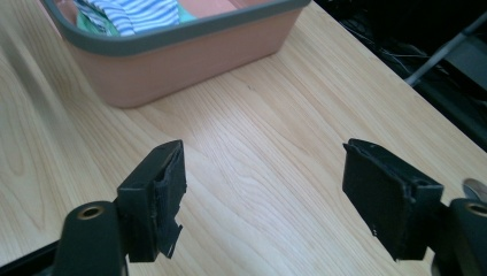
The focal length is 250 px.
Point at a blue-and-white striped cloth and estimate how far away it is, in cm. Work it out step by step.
Position in the image: (136, 16)
Opposite edges: (89, 17), (178, 17)
Span in the image = 178 - 89 = 89 px
Actual span ≈ 9.2 cm
Depth = focal length · actual span / span in the image = 250 · 9.2 / 89 = 25.8 cm
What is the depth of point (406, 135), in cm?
33.1
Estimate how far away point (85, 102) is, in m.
0.238
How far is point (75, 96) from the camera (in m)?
0.239
